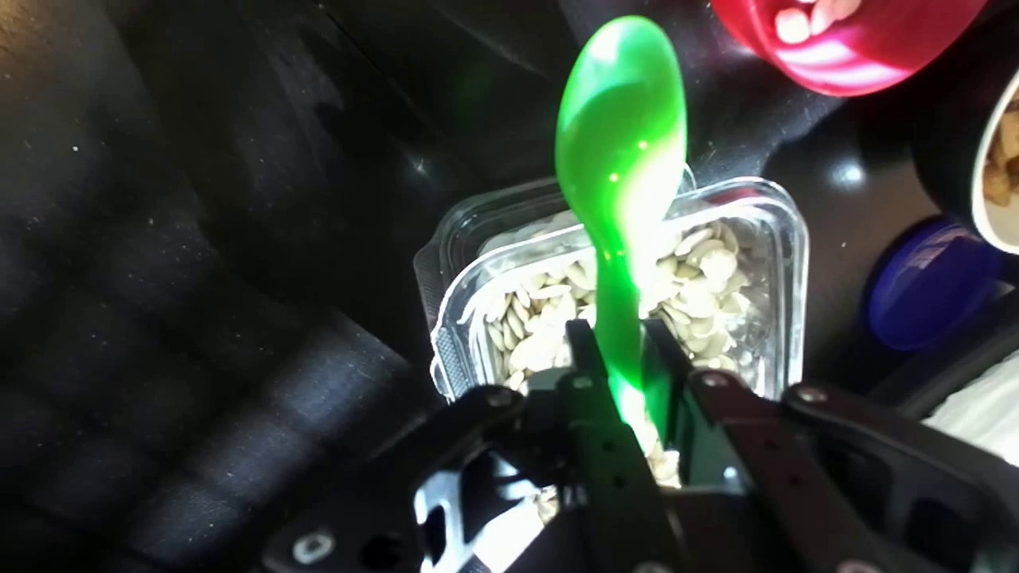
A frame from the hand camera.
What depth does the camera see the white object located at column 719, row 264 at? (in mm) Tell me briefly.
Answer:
About 232 millimeters.
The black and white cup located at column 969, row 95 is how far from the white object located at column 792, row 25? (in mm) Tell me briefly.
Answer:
Best guess: 77 millimeters.
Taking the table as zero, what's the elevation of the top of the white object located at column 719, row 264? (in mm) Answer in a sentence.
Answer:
It reaches 58 millimeters.
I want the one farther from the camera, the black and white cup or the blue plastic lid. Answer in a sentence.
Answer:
The blue plastic lid is further away.
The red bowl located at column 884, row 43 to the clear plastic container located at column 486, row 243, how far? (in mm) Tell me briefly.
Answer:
roughly 185 millimeters
